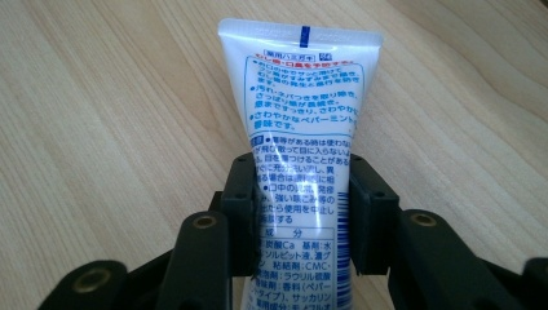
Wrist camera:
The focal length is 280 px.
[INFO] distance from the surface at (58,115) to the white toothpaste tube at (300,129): 115 millimetres
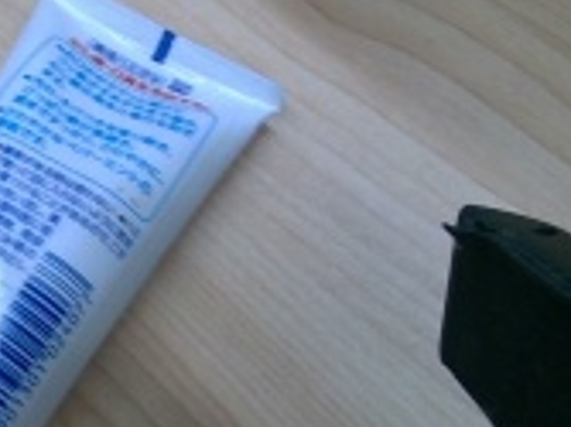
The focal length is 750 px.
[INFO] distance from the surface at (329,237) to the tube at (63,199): 62 millimetres
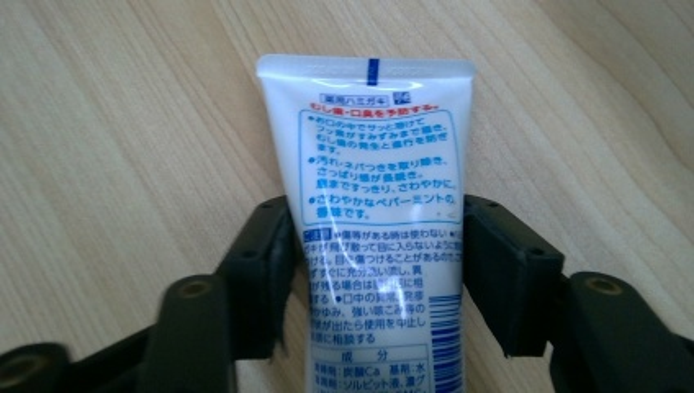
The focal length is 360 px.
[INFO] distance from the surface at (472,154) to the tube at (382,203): 47 millimetres
